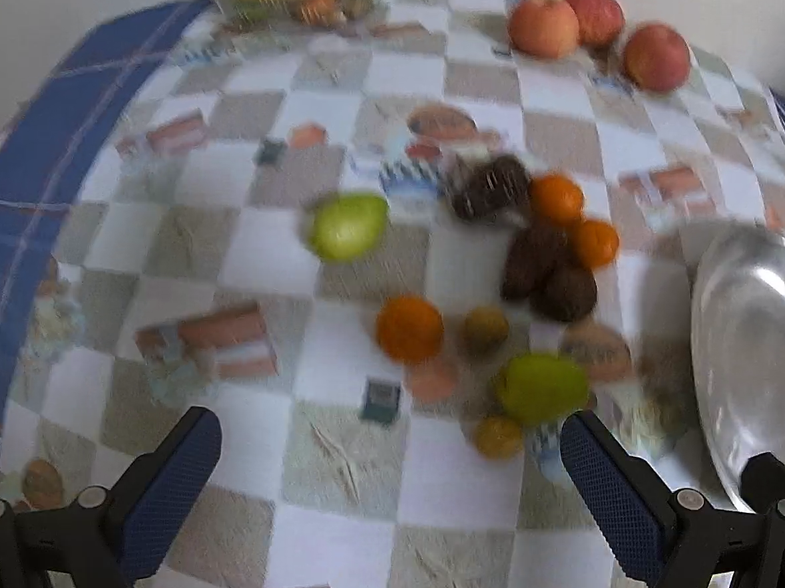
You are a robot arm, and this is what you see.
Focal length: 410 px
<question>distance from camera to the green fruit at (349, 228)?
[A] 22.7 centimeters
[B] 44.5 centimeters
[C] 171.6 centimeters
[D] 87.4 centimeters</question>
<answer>A</answer>
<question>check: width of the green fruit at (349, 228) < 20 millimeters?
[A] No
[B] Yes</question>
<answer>A</answer>
